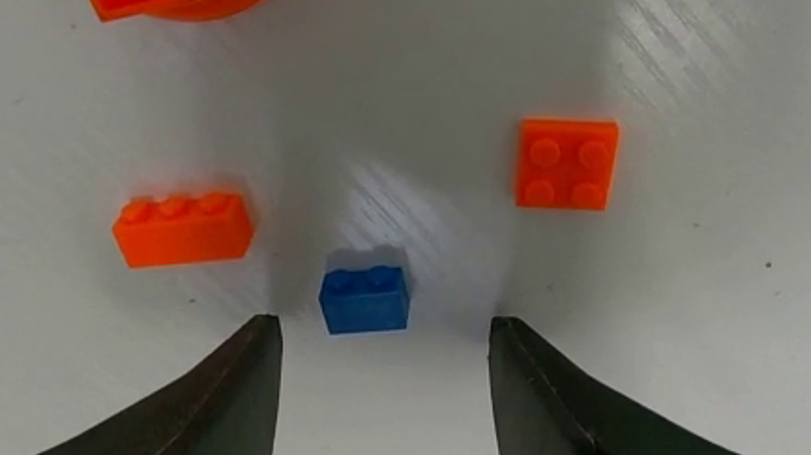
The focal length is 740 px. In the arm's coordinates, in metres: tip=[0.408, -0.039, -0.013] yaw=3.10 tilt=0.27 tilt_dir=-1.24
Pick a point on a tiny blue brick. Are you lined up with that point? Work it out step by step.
Tiny blue brick: pixel (358, 302)
Spot straight below the gripper: (381, 335)
Offset right in the picture ≈ -0.003 m
Offset up in the picture ≈ 0.010 m
Picture right, in the arm's axes = (cos(yaw), sin(yaw)) = (cos(3.10), sin(3.10)) = (-0.999, 0.042)
Picture up, in the arm's axes = (-sin(yaw), cos(yaw)) = (-0.042, -0.999)
Move = offset right × picture right + offset up × picture up = -0.003 × (-0.999, 0.042) + 0.010 × (-0.042, -0.999) = (0.003, -0.010) m
Goal = tip + move = (0.408, -0.039) + (0.003, -0.010) = (0.411, -0.049) m
Distance to move = √(0.003² + (-0.010)²) = 0.010 m
Lined up (within 0.02 m)? 0.010 < 0.02, so yes
